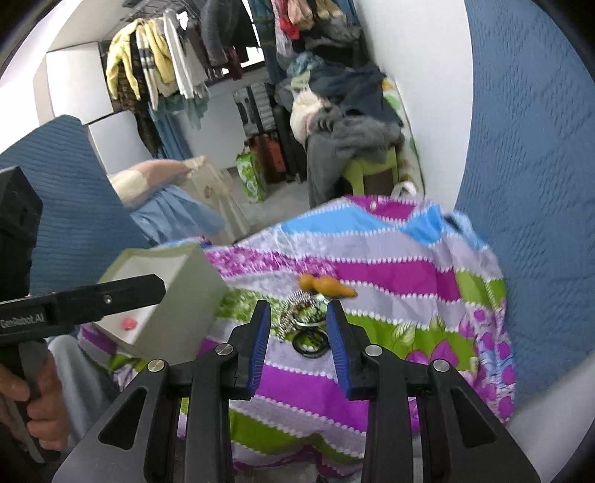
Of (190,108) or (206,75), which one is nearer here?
(206,75)

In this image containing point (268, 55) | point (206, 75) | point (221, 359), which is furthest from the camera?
point (268, 55)

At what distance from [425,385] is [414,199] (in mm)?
447

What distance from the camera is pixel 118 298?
0.096 metres

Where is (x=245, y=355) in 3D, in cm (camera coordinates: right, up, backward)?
(-1.9, -4.0, -7.8)

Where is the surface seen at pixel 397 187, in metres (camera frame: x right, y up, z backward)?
(0.288, 0.173, -0.587)

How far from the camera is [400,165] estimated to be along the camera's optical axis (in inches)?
30.14

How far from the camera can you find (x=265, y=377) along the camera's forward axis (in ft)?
0.816

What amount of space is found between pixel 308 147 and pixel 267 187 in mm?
993

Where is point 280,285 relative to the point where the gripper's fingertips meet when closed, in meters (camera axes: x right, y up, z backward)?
(-0.025, -0.023, -0.227)

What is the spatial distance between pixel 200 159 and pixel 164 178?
12.11 inches

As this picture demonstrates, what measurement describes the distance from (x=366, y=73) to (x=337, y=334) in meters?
1.191

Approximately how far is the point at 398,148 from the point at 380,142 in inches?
8.07

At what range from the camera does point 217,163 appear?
243.8 centimetres

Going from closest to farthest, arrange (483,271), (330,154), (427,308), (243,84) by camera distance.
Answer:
(483,271), (427,308), (330,154), (243,84)

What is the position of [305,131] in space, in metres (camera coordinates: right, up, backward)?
(0.053, 0.663, -1.179)

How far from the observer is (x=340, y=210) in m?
0.445

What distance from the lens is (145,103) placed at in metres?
1.054

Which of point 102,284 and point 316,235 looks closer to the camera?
point 102,284

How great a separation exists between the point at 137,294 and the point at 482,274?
0.354 metres

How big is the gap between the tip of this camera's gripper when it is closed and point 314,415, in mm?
145

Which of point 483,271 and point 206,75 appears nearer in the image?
point 483,271

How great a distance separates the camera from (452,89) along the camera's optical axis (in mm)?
325

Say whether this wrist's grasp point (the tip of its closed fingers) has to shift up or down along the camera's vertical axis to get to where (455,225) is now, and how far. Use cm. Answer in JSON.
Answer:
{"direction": "up", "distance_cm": 7.2}

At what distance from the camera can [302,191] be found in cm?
162.4

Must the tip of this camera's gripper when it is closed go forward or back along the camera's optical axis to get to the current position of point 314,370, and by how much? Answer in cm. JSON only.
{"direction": "forward", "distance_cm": 11.0}

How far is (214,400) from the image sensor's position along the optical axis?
0.055m
